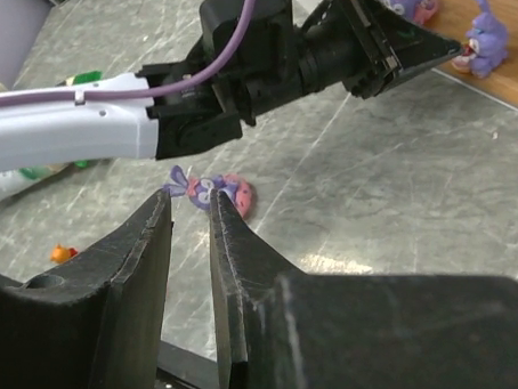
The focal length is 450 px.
how far is the purple-pink toy at pixel (486, 50) in front of gripper along the direction its pointing
Use centimetres. Answer: about 25.3 centimeters
Is the purple-pink toy at pixel (486, 50) leftward or rightward of the gripper? Answer: right
